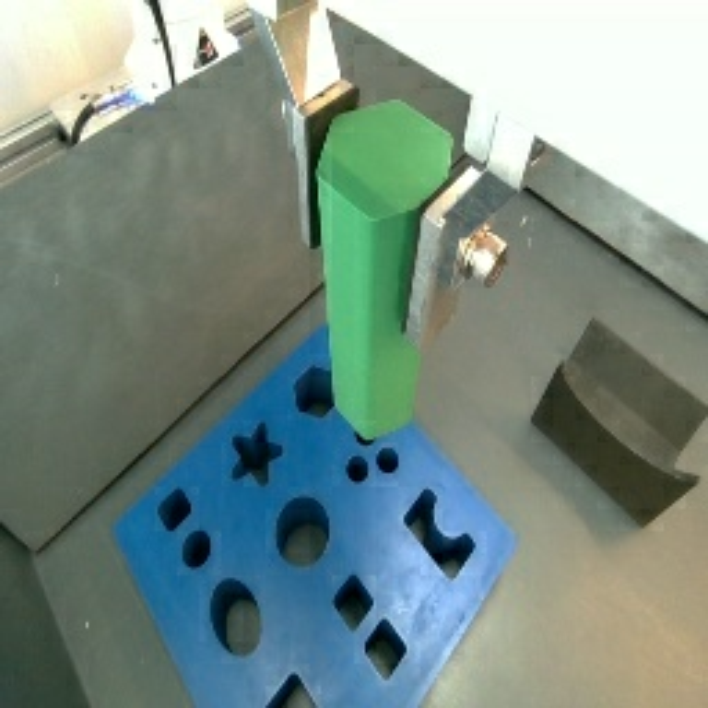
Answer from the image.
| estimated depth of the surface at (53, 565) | 37.8 centimetres |
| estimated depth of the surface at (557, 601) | 36.0 centimetres |
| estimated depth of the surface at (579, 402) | 38.2 centimetres |
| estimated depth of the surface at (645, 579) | 36.6 centimetres |
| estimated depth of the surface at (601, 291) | 51.2 centimetres |
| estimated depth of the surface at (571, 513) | 39.3 centimetres |
